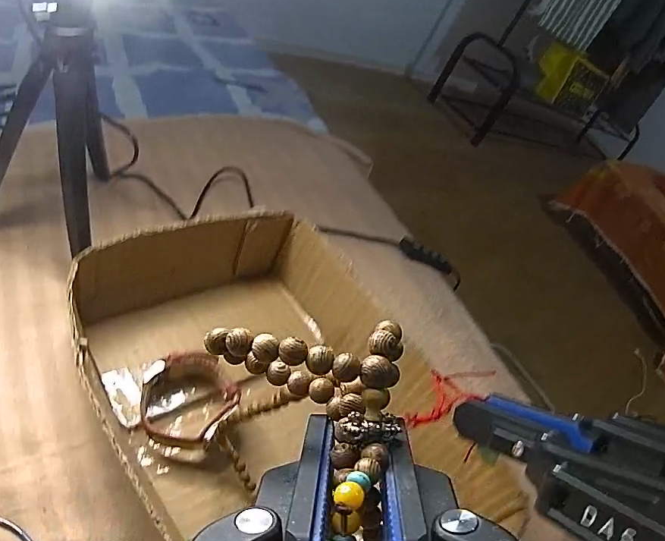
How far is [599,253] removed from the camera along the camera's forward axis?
1.437m

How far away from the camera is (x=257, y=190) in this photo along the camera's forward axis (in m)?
0.442

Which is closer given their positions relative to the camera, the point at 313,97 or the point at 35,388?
the point at 35,388

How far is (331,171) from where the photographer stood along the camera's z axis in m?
0.525

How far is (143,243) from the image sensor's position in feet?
0.877

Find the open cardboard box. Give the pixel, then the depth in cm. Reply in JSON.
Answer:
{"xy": [192, 259], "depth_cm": 30.4}

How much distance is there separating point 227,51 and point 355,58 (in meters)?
1.308

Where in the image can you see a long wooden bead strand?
(310, 361)

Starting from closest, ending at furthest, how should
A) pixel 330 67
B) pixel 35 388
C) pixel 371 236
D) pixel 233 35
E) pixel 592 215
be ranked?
pixel 35 388, pixel 371 236, pixel 233 35, pixel 592 215, pixel 330 67

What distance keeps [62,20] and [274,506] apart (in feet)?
0.897

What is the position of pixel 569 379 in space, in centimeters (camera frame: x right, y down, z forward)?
(54.9, 24.3, 96.2)

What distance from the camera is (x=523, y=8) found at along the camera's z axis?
1464mm

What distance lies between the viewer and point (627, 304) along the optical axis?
1.364 meters

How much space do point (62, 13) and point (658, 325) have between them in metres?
1.680

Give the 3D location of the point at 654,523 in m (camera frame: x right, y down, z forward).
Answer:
(0.090, 0.069, 0.094)

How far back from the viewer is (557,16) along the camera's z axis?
4.963ft

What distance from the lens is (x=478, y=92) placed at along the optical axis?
2234 millimetres

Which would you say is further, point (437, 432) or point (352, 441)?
point (437, 432)

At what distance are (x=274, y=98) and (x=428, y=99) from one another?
144.2 centimetres
